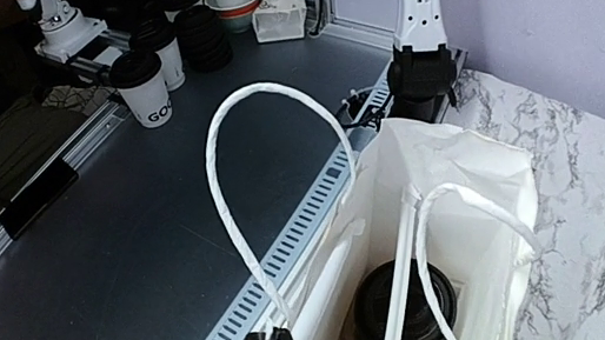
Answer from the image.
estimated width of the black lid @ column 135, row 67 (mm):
87
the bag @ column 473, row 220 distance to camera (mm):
280
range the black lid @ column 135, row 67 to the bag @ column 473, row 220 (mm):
514
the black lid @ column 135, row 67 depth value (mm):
602
